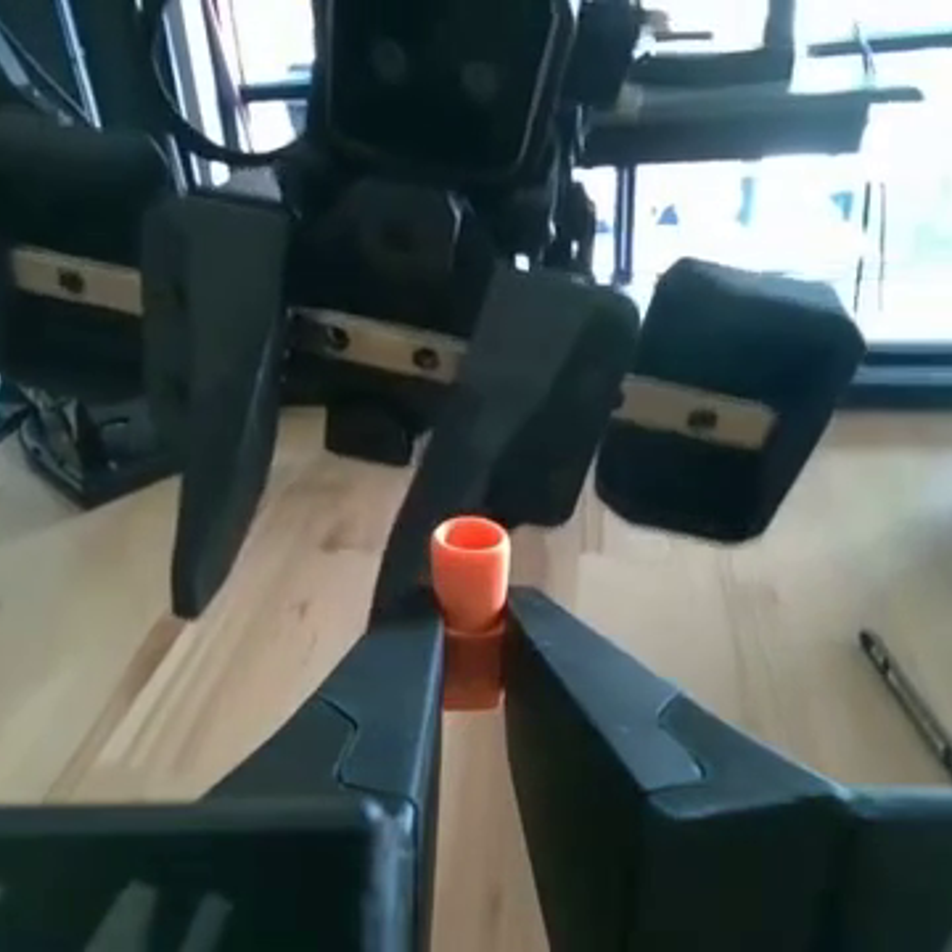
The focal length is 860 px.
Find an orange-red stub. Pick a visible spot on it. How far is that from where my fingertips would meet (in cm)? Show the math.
Where the fingertips would meet: pixel (480, 621), depth: about 10.9 cm
Orange-red stub: pixel (472, 540), depth: about 10.4 cm
Ahead = object depth - fingertip depth = 10.4 - 10.9 = -0.5 cm
Right of the fingertips: about -0.1 cm
Down from the fingertips: about -1.1 cm
Distance = sqrt(ahead^2 + right^2 + down^2) = sqrt((-0.5)^2 + (-0.1)^2 + (-1.1)^2) = 1.2 cm
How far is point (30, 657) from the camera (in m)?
0.380
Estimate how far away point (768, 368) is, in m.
0.182
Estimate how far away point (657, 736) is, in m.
0.067
